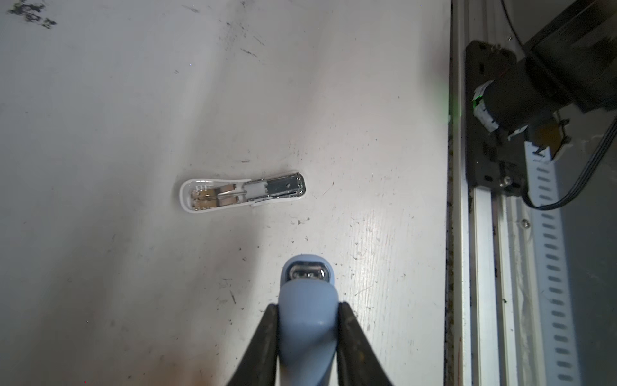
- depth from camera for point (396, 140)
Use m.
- It's about 0.256 m away.
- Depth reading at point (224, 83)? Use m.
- Somewhere near 0.242 m.
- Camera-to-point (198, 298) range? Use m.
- Close to 0.189 m.
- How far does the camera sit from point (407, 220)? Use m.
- Looks like 0.235 m.
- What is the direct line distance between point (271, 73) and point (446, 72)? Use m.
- approx 0.234 m
